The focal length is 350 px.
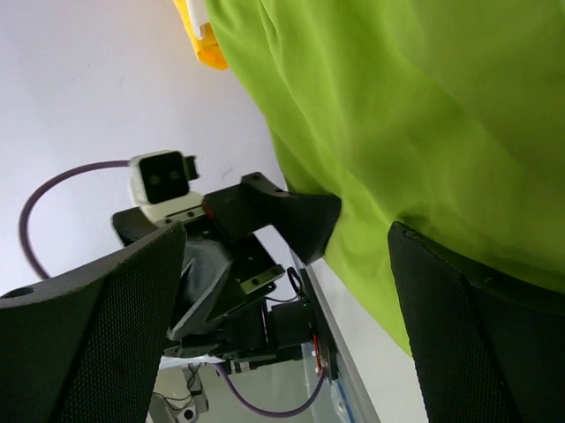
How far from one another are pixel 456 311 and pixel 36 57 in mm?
770

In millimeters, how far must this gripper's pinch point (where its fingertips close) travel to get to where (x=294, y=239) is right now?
136

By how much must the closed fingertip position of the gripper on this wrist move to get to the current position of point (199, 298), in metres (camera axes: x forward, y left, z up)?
(0.061, 0.054, -0.035)

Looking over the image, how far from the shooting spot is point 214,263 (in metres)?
0.204

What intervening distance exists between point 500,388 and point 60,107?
0.766 m

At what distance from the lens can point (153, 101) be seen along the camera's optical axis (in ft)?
2.154

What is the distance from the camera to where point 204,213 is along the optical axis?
0.294 metres

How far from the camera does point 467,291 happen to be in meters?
0.084

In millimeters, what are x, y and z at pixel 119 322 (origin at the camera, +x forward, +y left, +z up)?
(95, 47, -31)

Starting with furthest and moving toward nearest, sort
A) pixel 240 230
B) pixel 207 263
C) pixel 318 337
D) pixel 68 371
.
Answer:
pixel 318 337, pixel 240 230, pixel 207 263, pixel 68 371

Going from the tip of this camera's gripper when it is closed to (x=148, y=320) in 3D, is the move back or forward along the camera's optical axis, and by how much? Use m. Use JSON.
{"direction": "back", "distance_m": 0.035}

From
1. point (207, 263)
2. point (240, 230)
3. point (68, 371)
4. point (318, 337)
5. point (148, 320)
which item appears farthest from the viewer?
point (318, 337)

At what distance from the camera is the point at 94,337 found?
8.3cm

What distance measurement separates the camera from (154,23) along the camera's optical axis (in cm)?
62.0

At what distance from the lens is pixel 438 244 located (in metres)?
0.117

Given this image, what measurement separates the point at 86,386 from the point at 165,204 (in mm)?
225

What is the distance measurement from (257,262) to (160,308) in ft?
0.499

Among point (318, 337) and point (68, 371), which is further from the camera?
point (318, 337)

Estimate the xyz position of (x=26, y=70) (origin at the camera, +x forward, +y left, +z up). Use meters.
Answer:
(0.604, 0.469, 0.252)

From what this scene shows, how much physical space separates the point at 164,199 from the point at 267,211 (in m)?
0.088

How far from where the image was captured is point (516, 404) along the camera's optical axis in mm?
71

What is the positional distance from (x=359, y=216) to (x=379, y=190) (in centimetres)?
6.5

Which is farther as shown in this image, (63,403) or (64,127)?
(64,127)

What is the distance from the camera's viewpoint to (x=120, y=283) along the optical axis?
0.316ft

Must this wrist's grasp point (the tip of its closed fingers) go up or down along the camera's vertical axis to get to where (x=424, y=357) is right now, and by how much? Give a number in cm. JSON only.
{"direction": "down", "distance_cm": 3.1}

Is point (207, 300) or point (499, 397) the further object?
point (207, 300)

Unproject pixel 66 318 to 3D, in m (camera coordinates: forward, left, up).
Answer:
(0.073, 0.048, -0.023)
